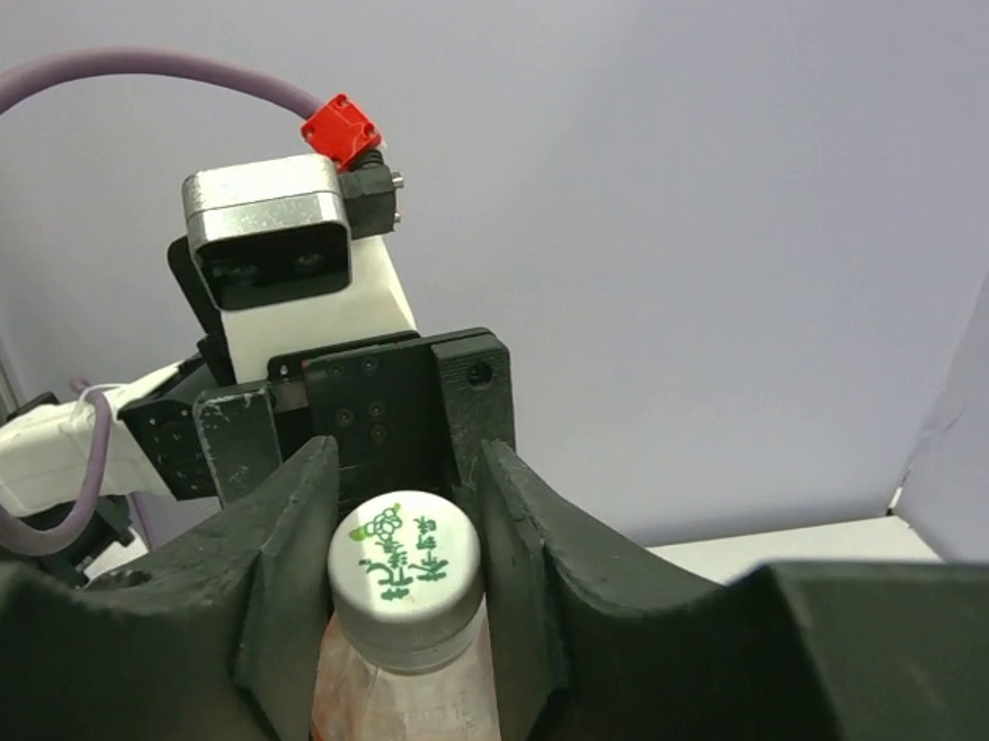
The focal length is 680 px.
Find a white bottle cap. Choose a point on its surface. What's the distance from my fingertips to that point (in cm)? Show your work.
Where the fingertips would meet: at (405, 452), depth ~ 14.9 cm
White bottle cap: at (403, 550), depth ~ 12.6 cm
Ahead = object depth - fingertip depth = 12.6 - 14.9 = -2.3 cm
Right of the fingertips ~ 0.0 cm
Down from the fingertips ~ 1.5 cm
Distance = sqrt(ahead**2 + right**2 + down**2) = sqrt((-2.3)**2 + 0.0**2 + 1.5**2) = 2.7 cm
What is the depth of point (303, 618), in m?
0.115
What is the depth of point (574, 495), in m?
0.817
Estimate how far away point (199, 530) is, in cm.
9.4
